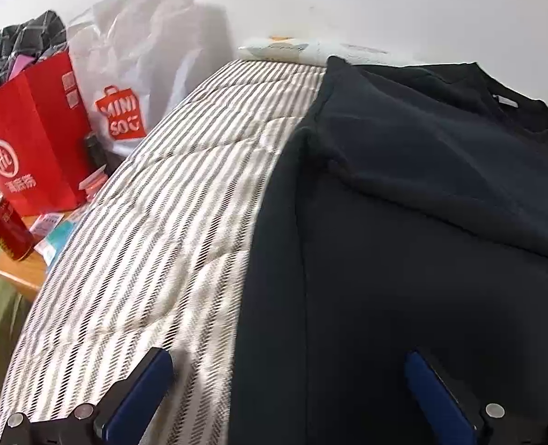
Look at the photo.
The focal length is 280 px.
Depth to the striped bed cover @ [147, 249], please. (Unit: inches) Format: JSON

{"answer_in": 6}

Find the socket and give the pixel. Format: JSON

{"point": null}

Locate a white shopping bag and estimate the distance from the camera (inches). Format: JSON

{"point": [133, 88], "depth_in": 14}

